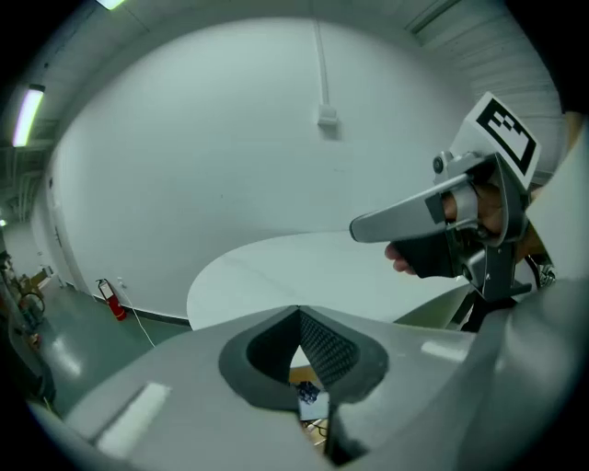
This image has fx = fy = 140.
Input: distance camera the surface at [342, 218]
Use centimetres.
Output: 71.0 cm
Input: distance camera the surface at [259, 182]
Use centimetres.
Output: 60.8 cm
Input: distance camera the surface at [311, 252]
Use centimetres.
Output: 48.5 cm
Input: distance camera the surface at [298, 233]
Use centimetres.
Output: 70.9 cm
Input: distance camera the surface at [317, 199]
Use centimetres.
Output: 66.4 cm
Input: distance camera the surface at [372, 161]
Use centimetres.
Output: 62.5 cm
